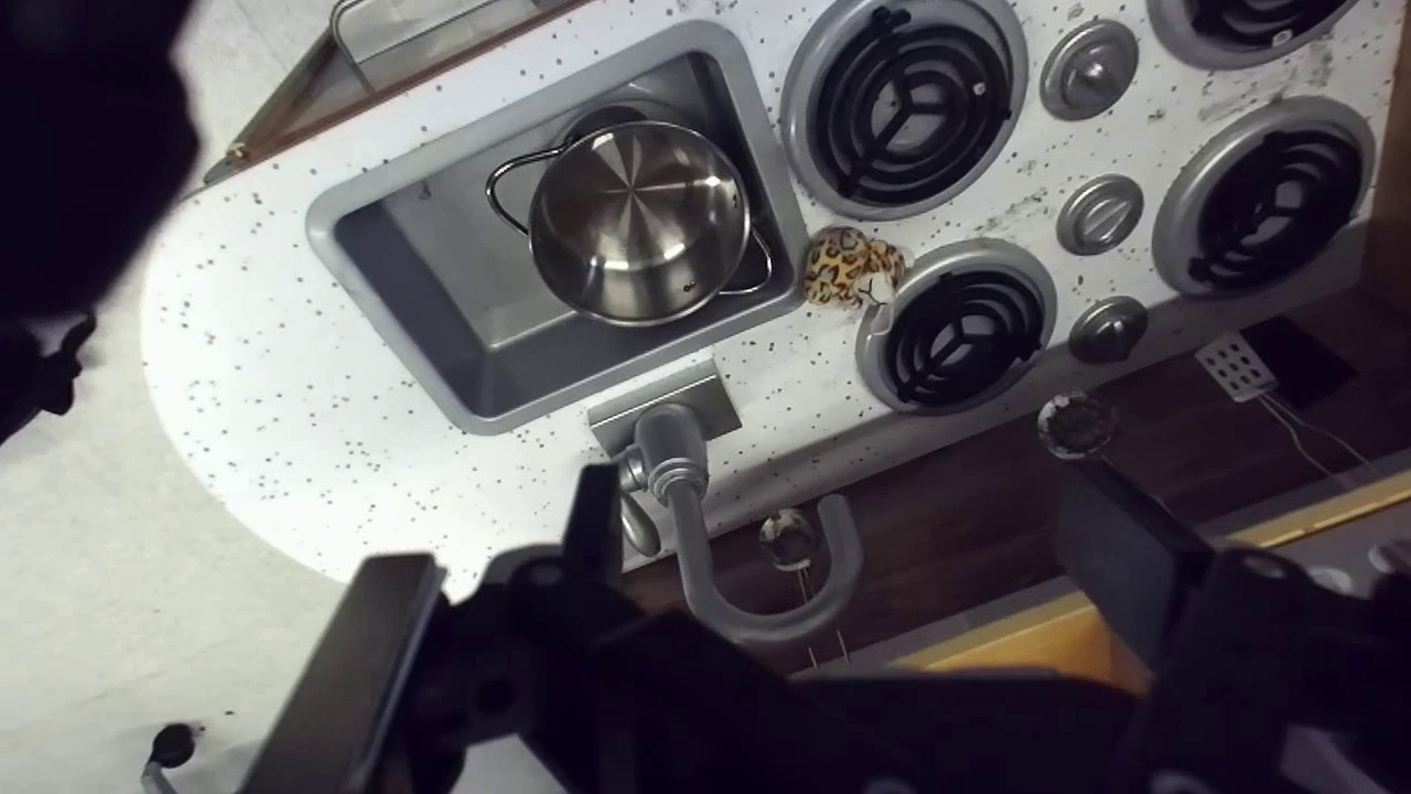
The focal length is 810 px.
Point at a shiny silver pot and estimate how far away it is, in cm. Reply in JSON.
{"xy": [641, 221], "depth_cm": 48.9}
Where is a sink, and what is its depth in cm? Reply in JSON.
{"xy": [442, 269], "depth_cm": 53.9}
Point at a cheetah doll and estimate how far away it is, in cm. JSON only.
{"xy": [843, 269], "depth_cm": 47.8}
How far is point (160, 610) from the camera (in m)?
1.37
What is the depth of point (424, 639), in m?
0.10
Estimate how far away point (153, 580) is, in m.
1.33
